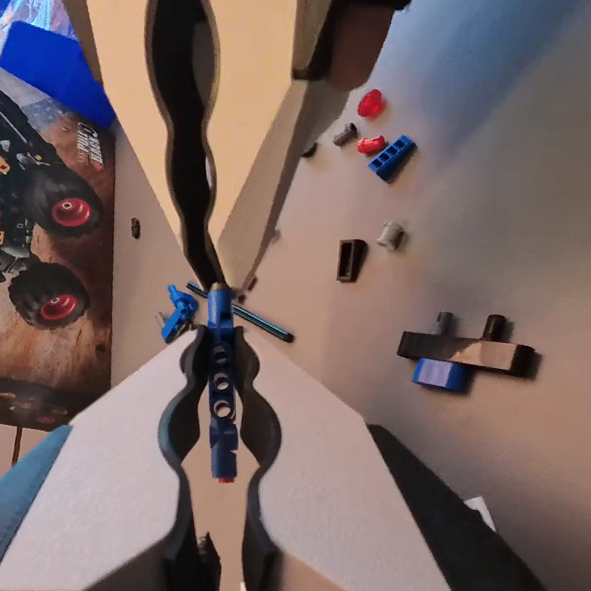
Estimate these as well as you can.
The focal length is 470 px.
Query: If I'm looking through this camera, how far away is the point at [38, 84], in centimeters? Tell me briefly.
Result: The z-distance from the camera to the point at [38, 84] is 40.3 cm.
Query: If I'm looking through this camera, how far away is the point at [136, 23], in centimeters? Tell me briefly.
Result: The z-distance from the camera to the point at [136, 23] is 12.2 cm.
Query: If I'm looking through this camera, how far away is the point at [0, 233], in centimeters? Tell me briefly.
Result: The z-distance from the camera to the point at [0, 233] is 30.0 cm.
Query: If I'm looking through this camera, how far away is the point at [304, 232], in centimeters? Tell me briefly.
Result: The z-distance from the camera to the point at [304, 232] is 22.4 cm.
